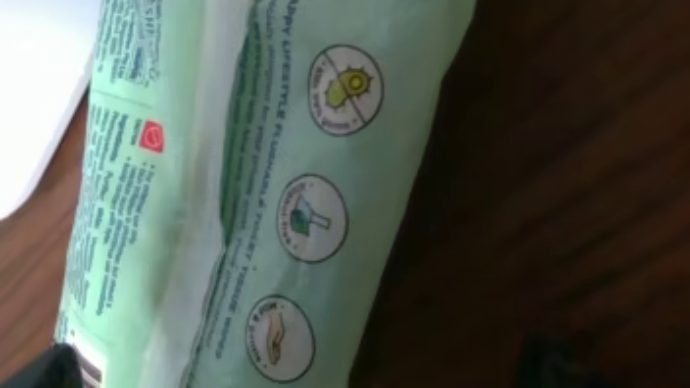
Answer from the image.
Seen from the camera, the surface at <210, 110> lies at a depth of 10 cm.
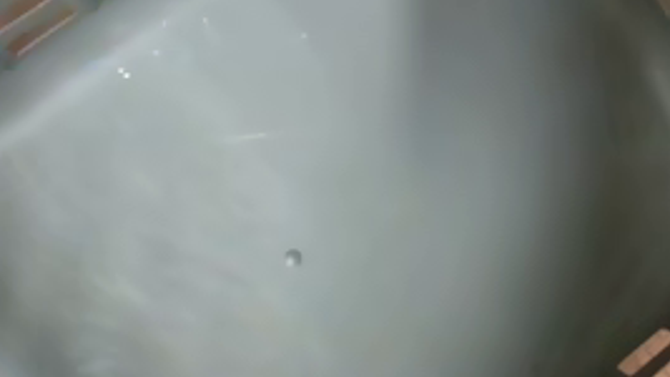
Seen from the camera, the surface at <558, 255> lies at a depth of 34 cm.
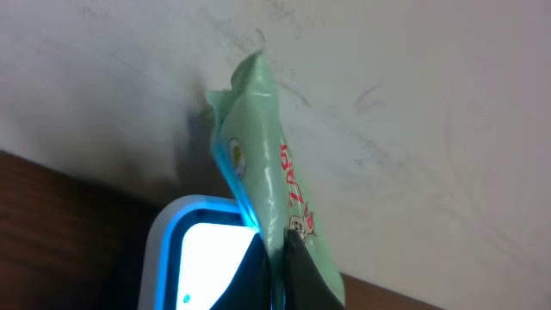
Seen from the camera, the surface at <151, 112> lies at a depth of 16 cm.
